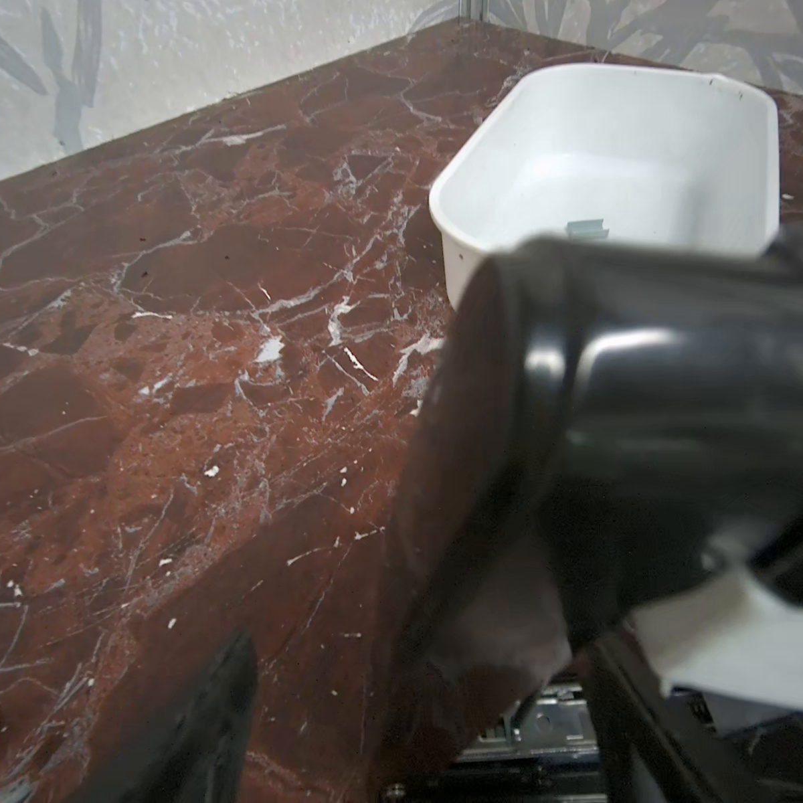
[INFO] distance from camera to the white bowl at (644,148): 353 millimetres
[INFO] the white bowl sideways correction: right: 179 millimetres
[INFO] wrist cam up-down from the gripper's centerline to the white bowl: up: 93 millimetres
